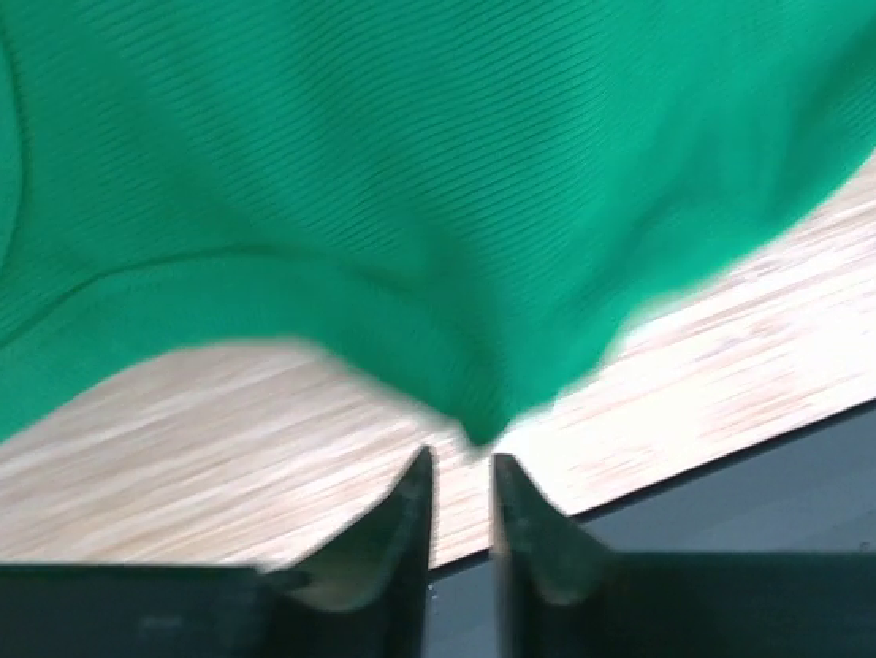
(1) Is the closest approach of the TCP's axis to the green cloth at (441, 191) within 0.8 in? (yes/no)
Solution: no
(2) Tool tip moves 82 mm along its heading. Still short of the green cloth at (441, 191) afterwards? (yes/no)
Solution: no
